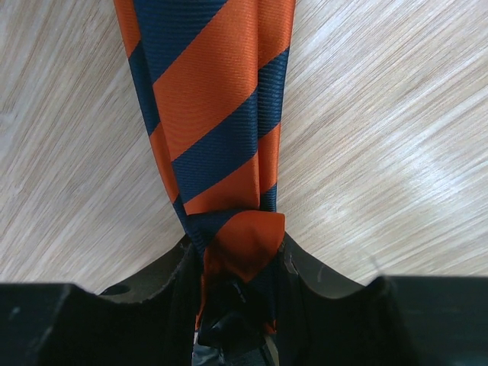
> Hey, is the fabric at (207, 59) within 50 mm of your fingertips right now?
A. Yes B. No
B
